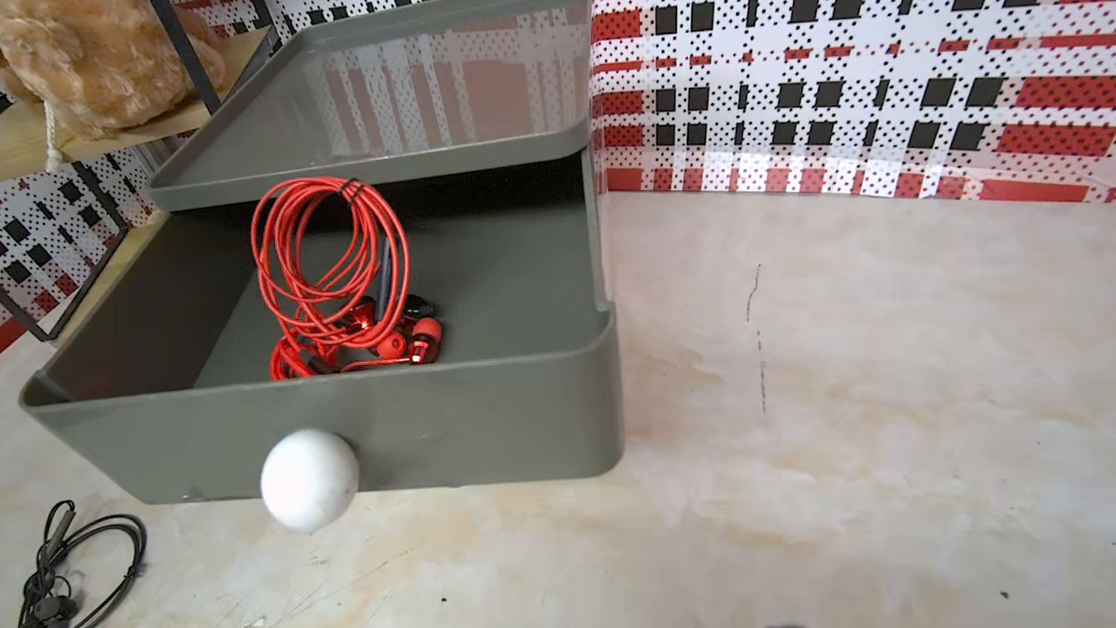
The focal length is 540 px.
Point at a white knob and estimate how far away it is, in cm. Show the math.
Location: (310, 482)
Endpoints: (269, 452), (348, 505)
Apparent size = sqrt((348 - 269)^2 + (505 - 452)^2) = 95 px
Actual size: about 2.8 cm
Depth = focal length * actual size / apparent size = 540 * 2.8 / 95 = 15.9 cm
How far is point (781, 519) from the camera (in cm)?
31.2
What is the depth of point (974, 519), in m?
0.29
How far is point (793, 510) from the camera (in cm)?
31.3
